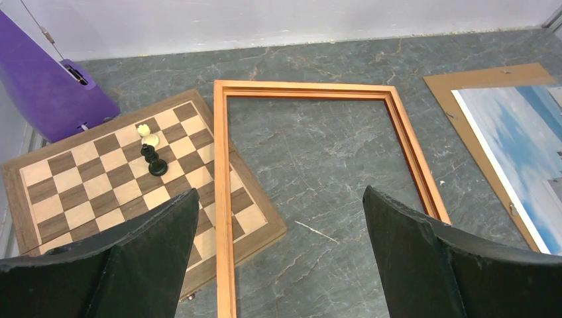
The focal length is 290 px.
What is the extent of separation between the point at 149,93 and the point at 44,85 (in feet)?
0.49

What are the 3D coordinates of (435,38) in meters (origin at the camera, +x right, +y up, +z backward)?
(0.346, 0.281, -0.658)

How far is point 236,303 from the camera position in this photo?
1.168 ft

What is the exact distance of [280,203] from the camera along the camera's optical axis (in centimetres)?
42.7

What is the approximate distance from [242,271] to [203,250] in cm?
5.8

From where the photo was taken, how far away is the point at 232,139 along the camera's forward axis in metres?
0.47

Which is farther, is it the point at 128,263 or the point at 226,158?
the point at 226,158

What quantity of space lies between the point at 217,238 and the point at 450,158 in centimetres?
40.9

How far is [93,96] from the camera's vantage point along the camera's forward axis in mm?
430

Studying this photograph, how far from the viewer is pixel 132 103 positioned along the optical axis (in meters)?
0.49

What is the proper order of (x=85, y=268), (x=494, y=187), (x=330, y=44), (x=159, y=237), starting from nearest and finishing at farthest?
(x=85, y=268), (x=159, y=237), (x=494, y=187), (x=330, y=44)

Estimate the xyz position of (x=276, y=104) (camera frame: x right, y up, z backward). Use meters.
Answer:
(-0.018, 0.101, -0.518)

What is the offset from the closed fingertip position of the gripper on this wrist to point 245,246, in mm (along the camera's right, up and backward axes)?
(-50, -92, -218)

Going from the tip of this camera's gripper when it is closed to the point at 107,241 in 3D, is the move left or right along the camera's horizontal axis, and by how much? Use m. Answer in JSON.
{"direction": "left", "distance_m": 0.049}

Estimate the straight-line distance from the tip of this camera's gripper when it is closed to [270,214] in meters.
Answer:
0.25

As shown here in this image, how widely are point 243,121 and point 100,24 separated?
0.985 ft

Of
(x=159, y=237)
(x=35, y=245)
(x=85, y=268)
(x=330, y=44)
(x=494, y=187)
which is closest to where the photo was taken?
(x=85, y=268)

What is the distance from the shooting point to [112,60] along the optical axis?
0.53m

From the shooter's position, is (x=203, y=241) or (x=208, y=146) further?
(x=208, y=146)

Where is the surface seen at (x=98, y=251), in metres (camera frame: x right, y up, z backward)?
(-0.047, -0.023, -0.072)

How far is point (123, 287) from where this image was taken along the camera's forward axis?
7.7 centimetres

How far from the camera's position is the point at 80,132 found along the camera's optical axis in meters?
0.42

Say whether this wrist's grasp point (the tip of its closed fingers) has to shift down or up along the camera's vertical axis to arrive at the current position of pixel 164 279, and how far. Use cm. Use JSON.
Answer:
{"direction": "down", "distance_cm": 2.6}

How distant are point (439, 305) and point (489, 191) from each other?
488 millimetres

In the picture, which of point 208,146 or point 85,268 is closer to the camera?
point 85,268

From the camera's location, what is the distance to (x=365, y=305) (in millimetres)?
369

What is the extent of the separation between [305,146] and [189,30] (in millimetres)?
314
